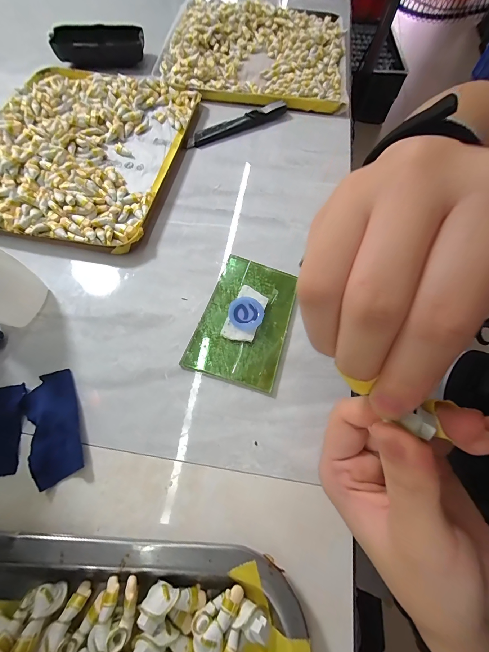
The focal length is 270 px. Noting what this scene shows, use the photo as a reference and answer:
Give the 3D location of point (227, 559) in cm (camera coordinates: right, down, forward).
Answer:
(-0.9, 12.4, 14.4)

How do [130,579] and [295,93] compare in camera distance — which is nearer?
[130,579]

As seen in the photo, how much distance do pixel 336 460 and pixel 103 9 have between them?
85.7 cm

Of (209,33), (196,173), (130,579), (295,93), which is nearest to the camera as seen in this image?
(130,579)

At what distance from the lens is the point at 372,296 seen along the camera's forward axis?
0.257ft

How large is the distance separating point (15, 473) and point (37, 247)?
0.587ft

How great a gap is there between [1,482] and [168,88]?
0.410 metres

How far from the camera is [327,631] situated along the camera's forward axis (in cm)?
14.7

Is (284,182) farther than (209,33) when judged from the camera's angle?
No

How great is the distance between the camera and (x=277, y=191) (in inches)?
10.91

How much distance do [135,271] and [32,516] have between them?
0.179 metres

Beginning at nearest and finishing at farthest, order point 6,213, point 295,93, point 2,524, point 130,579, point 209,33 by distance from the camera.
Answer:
point 130,579 → point 2,524 → point 6,213 → point 295,93 → point 209,33

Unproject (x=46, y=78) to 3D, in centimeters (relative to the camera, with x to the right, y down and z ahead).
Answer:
(-23.2, -29.0, 31.8)

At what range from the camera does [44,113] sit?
0.300m

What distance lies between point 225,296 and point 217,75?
0.310m

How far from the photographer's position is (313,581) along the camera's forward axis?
15.6 centimetres

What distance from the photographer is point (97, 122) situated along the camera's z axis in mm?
288

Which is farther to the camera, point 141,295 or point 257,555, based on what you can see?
point 141,295

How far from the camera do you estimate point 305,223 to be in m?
0.262

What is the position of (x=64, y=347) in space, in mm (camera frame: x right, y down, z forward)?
(-135, 16, 204)

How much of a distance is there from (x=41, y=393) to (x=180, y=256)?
14.7 cm

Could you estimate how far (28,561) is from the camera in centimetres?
14.0

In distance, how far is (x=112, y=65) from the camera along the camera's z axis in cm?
35.2
